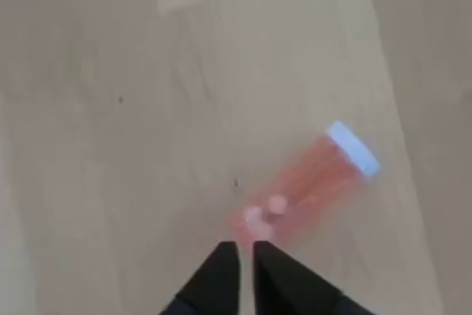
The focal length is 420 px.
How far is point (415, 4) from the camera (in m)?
0.18
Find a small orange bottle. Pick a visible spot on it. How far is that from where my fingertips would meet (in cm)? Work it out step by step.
Where the fingertips would meet: at (254, 260), depth ≈ 10.9 cm
Small orange bottle: at (336, 165), depth ≈ 18.3 cm
Forward = object depth − fingertip depth = 18.3 − 10.9 = 7.4 cm
Right of the fingertips ≈ 4.3 cm
Down from the fingertips ≈ -2.8 cm
Straight-line distance = √(forward² + right² + down²) = √(7.4² + 4.3² + (-2.8)²) = 9.0 cm
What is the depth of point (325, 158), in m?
0.18
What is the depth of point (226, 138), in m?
0.20
